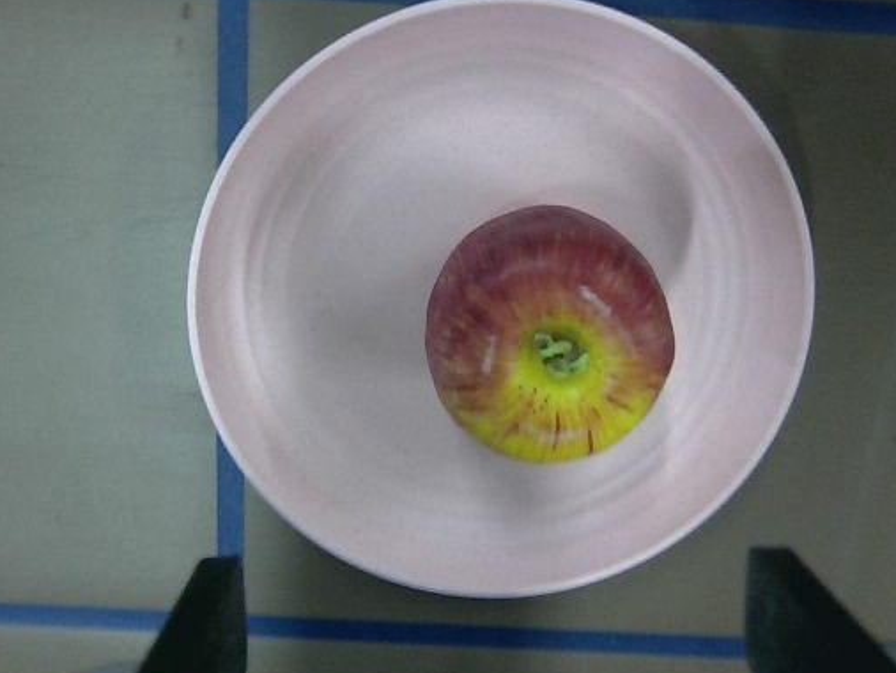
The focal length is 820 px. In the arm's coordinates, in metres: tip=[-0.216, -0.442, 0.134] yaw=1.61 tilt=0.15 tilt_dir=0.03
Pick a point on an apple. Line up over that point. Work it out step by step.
Apple: pixel (548, 335)
Going straight down, the gripper lands at: (470, 427)
Gap right in the image ≈ 0.020 m
Gap up in the image ≈ 0.026 m
Image right, in the arm's axes = (cos(yaw), sin(yaw)) = (cos(1.61), sin(1.61)) = (-0.039, 0.999)
Image up, in the arm's axes = (-sin(yaw), cos(yaw)) = (-0.999, -0.039)
Move = gap right · image right + gap up · image up = 0.020 · (-0.039, 0.999) + 0.026 · (-0.999, -0.039) = (-0.027, 0.019) m
New position = tip + move = (-0.216, -0.442) + (-0.027, 0.019) = (-0.243, -0.423) m
Length of the move = √((-0.027)² + 0.019²) = 0.033 m
Lined up to begin with (within 0.02 m)? 0.033 ≥ 0.02, so no
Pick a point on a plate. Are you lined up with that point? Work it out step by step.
Plate: pixel (473, 107)
Going straight down, the gripper lands at: (470, 427)
Gap right in the image ≈ 0.003 m
Gap up in the image ≈ 0.083 m
Image right, in the arm's axes = (cos(yaw), sin(yaw)) = (cos(1.61), sin(1.61)) = (-0.039, 0.999)
Image up, in the arm's axes = (-sin(yaw), cos(yaw)) = (-0.999, -0.039)
Move = gap right · image right + gap up · image up = 0.003 · (-0.039, 0.999) + 0.083 · (-0.999, -0.039) = (-0.083, 0.000) m
New position = tip + move = (-0.216, -0.442) + (-0.083, 0.000) = (-0.299, -0.442) m
Length of the move = √((-0.083)² + 0.000²) = 0.083 m
Lined up (within 0.02 m)? 0.083 ≥ 0.02, so no
